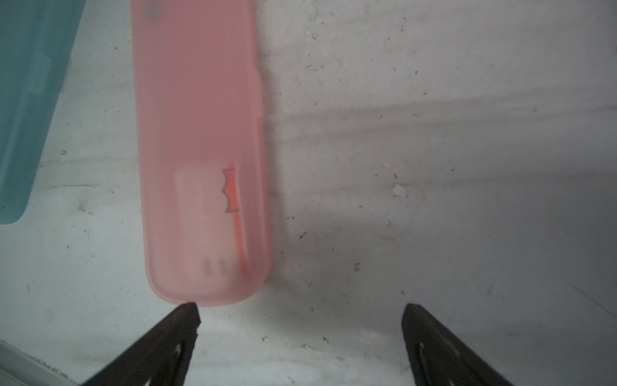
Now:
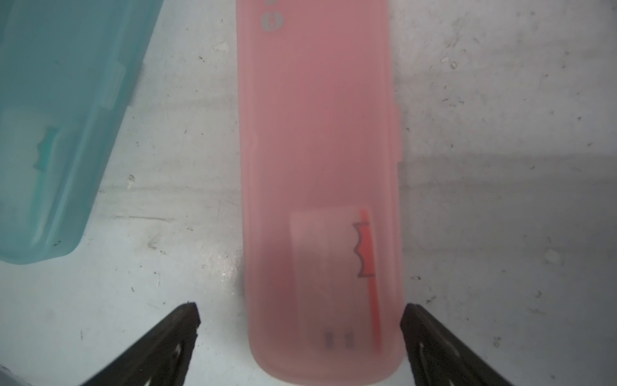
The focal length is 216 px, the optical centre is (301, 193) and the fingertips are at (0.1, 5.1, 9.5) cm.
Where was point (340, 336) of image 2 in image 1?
[215, 262]
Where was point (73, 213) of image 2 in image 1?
[15, 183]
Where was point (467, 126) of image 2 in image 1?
[327, 86]
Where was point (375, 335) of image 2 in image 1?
[241, 259]
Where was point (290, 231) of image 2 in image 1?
[174, 182]
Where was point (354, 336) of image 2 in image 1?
[225, 261]
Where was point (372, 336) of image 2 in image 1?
[239, 260]
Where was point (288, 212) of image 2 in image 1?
[172, 167]
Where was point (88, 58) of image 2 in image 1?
[21, 54]
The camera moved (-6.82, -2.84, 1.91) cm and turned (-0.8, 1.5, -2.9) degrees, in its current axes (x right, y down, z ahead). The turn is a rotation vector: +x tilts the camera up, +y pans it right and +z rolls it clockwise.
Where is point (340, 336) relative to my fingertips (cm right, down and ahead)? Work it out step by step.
Same point in image 1: (215, 262)
Lens distortion: small
Without the rotation = (215, 262) rotated by (0.8, -1.5, 2.9) degrees = (205, 255)
Shift in x = 205 - 340 = -135 px
Pixels from centre = 205 - 301 = -96 px
Depth = (focal length * move right - pixels from centre * move ahead) / shift = (216 * (-6.82) - (-96) * 1.91) / (-135) = (-1473.12 - (-183.36)) / (-135) = -1289.76 / (-135) = 9.6 cm
Right of the camera ~ 1.7 cm
Down from the camera ~ 5.9 cm
From the fingertips = (right, down, depth) - fingertips = (1.7, 5.9, 9.6) - (0.1, 5.1, 9.5) = (1.6, 0.8, 0.1) cm
Would the fingertips close on that exact spot? yes
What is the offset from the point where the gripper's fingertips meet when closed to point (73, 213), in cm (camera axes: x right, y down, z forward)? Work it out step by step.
Same point in image 1: (15, 183)
Lens distortion: small
Without the rotation = (15, 183) rotated by (0.8, -1.5, 2.9) degrees = (-1, 164)
Shift in x = -1 - 73 = -74 px
Pixels from centre = -1 - 301 = -302 px
Depth = (focal length * move right - pixels from centre * move ahead) / shift = (216 * (-6.82) - (-302) * 1.91) / (-74) = (-1473.12 - (-576.82)) / (-74) = -896.3 / (-74) = 12.1 cm
Right of the camera = (x - centre x) * depth / focal length = (73 - 301) * 12.1 / 216 = -12.8 cm
Down from the camera = (y - centre y) * depth / focal length = (213 - 193) * 12.1 / 216 = 1.1 cm
From the fingertips = (right, down, depth) - fingertips = (-12.8, 1.1, 12.1) - (0.1, 5.1, 9.5) = (-12.9, -4.0, 2.6) cm
Would the fingertips close on that exact spot? no
